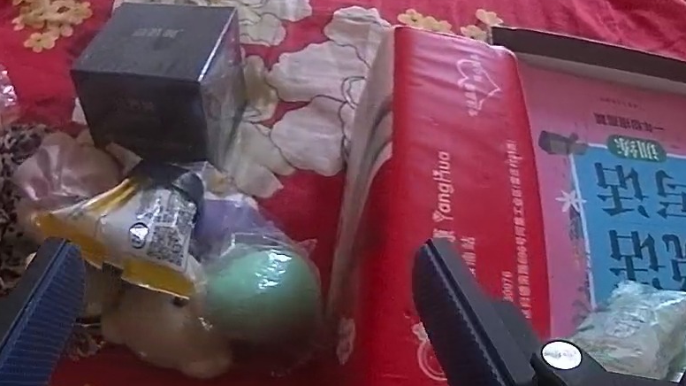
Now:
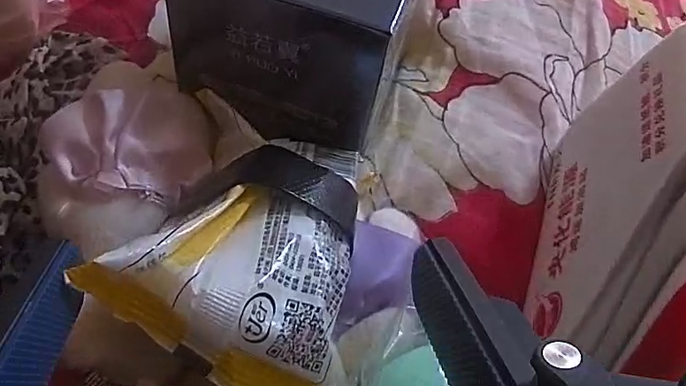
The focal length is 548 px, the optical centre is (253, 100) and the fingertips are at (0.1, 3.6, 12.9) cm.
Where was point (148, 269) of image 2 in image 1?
[78, 218]
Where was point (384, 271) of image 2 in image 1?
[227, 223]
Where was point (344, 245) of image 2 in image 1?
[191, 203]
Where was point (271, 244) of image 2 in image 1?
[145, 202]
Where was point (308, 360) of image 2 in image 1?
[172, 257]
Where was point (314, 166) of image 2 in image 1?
[176, 168]
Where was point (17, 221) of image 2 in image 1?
[6, 237]
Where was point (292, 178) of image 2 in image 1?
[157, 172]
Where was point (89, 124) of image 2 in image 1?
[41, 166]
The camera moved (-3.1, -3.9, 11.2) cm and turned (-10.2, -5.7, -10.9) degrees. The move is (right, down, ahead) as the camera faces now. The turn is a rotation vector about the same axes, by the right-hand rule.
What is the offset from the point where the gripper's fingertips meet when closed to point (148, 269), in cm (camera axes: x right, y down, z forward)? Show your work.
Match in image 1: (78, 218)
Lens distortion: small
With the camera's turn undone = (78, 218) rotated by (10.2, 5.7, 10.9) degrees = (129, 89)
Parallax in y = 89 - 269 = -180 px
Pixels from centre = 89 - 100 = -11 px
Depth = (focal length × move down - pixels from centre × move ahead) / parallax = (548 × (-3.9) - (-11) × 11.2) / (-180) = (-2137.2 - (-123.2)) / (-180) = -2014 / (-180) = 11.2 cm
Right of the camera ≈ -2.3 cm
Down from the camera ≈ 3.6 cm
From the fingertips = (right, down, depth) - fingertips = (-2.3, 3.6, 11.2) - (0.1, 3.6, 12.9) = (-2.4, 0.0, -1.7) cm
Between the fingers? maybe
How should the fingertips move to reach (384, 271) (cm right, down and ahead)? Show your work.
Match in image 1: (227, 223)
Lens distortion: small
With the camera's turn undone = (227, 223) rotated by (10.2, 5.7, 10.9) degrees = (268, 122)
Parallax in y = 122 - 271 = -149 px
Pixels from centre = 122 - 100 = 22 px
Depth = (focal length × move down - pixels from centre × move ahead) / parallax = (548 × (-3.9) - 22 × 11.2) / (-149) = (-2137.2 - 246.4) / (-149) = -2383.6 / (-149) = 16.0 cm
Right of the camera ≈ 4.0 cm
Down from the camera ≈ 5.3 cm
From the fingertips = (right, down, depth) - fingertips = (4.0, 5.3, 16.0) - (0.1, 3.6, 12.9) = (3.9, 1.7, 3.1) cm
Between the fingers? no
